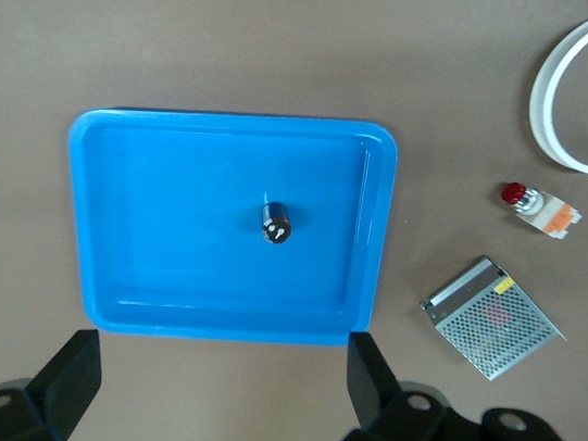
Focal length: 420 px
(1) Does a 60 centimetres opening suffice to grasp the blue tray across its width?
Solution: Yes
